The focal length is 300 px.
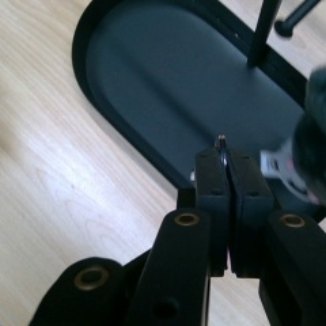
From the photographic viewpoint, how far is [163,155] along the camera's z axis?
30.1 centimetres

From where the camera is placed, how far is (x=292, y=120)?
0.914 ft

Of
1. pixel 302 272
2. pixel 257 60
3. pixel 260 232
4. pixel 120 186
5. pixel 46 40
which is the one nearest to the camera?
pixel 302 272

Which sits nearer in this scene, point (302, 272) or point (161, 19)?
point (302, 272)

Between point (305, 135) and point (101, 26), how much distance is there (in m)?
0.249

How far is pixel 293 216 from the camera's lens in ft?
0.234

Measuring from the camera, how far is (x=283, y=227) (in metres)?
0.067

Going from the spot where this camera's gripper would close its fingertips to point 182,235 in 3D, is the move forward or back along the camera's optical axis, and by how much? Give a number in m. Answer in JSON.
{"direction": "back", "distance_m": 0.044}

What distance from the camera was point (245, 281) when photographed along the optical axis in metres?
0.280

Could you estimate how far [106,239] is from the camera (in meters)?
0.307

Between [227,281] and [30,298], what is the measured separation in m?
0.201

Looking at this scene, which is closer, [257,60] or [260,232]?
[260,232]

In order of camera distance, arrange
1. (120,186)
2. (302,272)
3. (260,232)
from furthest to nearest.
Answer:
(120,186) → (260,232) → (302,272)

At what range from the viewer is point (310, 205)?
0.265 metres

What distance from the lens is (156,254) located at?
0.061 m

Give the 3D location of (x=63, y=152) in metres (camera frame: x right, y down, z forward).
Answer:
(-0.102, -0.011, 0.321)

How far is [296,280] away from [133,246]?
0.853 feet

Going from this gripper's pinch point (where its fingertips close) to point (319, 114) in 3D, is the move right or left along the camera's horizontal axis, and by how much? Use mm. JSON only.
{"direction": "right", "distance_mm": 58}

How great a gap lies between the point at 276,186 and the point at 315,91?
0.498ft

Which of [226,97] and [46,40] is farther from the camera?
[46,40]

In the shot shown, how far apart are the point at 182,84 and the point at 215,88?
33 mm

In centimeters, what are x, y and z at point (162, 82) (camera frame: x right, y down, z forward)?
(0.0, -8.3, 30.4)

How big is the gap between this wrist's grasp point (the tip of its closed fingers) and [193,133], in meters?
0.189

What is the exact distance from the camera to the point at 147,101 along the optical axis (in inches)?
12.05

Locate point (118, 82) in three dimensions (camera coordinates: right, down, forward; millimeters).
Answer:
(-45, -84, 313)

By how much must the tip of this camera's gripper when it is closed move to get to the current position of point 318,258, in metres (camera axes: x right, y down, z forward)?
(0.009, 0.013, -0.055)

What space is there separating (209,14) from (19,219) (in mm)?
288
